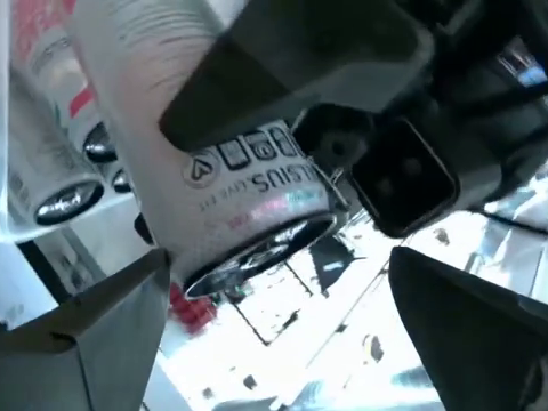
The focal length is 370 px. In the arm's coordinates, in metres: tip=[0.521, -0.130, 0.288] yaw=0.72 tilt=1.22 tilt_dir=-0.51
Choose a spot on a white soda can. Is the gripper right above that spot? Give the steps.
White soda can: pixel (54, 178)
Going straight down, the gripper lands at: (157, 139)
Error right in the picture ≈ -0.062 m
Error up in the picture ≈ -0.124 m
Picture right, in the arm's axes = (cos(yaw), sin(yaw)) = (cos(0.72), sin(0.72)) = (0.752, 0.659)
Picture up, in the arm's axes = (-sin(yaw), cos(yaw)) = (-0.659, 0.752)
Move = error right · picture right + error up · picture up = -0.062 · (0.752, 0.659) + (-0.124) · (-0.659, 0.752) = (0.035, -0.134) m
Target = tip + move = (0.521, -0.130) + (0.035, -0.134) = (0.556, -0.264) m
Length of the move = √(0.035² + (-0.134)²) = 0.138 m
Lined up (within 0.02 m)? 0.138 ≥ 0.02, so no
